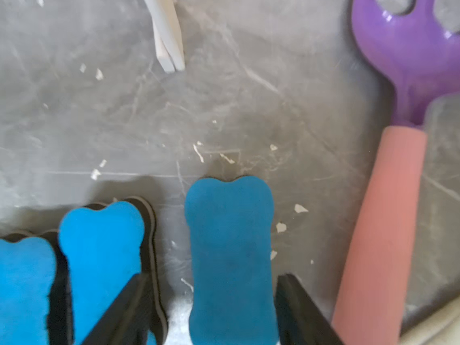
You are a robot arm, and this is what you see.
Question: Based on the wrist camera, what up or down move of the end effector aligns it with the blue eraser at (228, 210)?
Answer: Just 0.9 centimeters up.

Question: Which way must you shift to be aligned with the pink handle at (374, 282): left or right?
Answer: From what I can see, right.

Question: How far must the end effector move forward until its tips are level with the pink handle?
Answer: 1.6 centimeters from the fingertips.

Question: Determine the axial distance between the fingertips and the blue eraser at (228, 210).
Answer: Approximately 2.8 centimeters.

